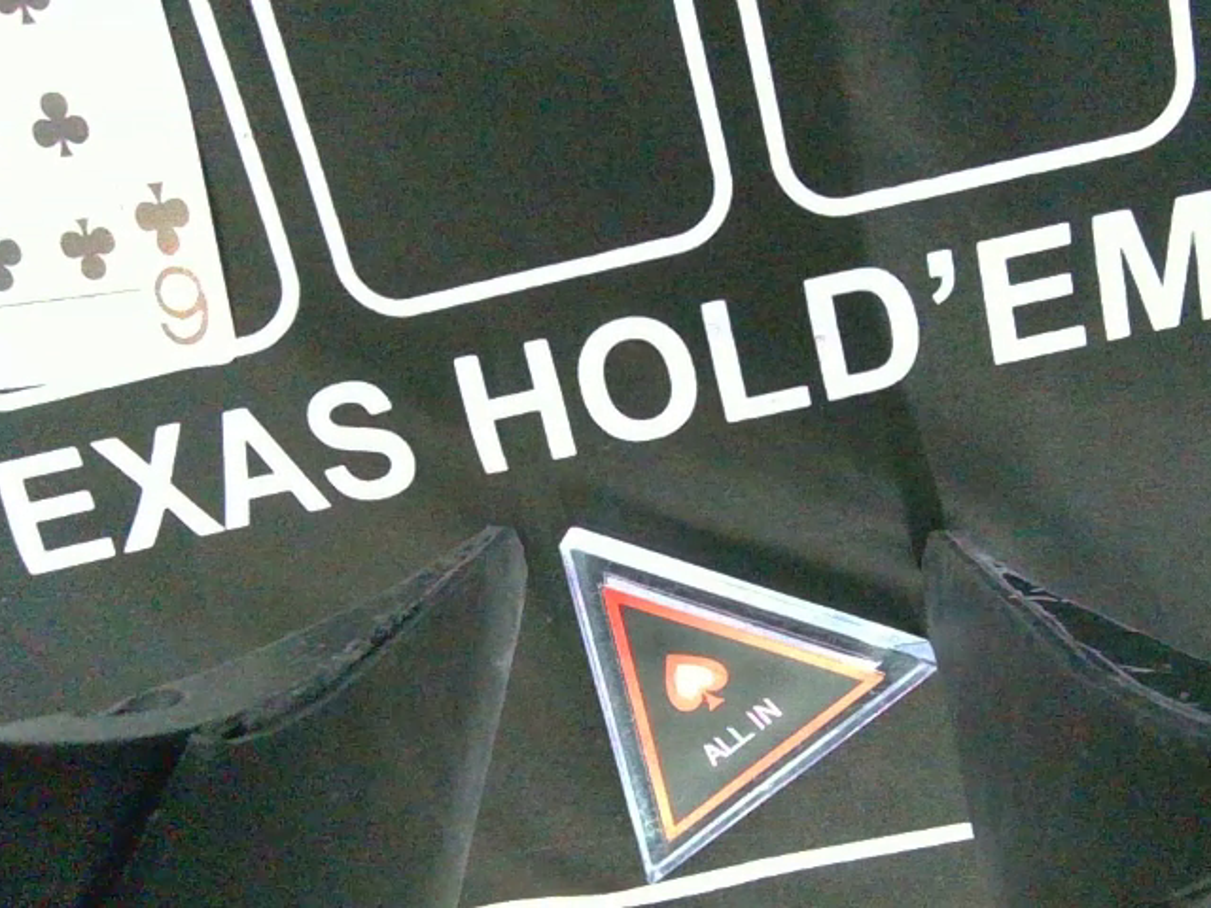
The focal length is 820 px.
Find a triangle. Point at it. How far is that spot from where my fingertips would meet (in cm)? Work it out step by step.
Where the fingertips would meet: at (715, 552), depth ≈ 14.9 cm
Triangle: at (748, 676), depth ≈ 15.9 cm
Forward = object depth − fingertip depth = 15.9 − 14.9 = 1.0 cm
Right of the fingertips ≈ 0.6 cm
Down from the fingertips ≈ 2.5 cm
Distance = √(forward² + right² + down²) = √(1.0² + 0.6² + 2.5²) = 2.8 cm
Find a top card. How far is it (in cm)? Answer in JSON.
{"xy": [69, 231], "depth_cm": 14.3}
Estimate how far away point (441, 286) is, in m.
0.14
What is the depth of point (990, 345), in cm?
14.4
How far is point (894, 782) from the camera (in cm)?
16.4
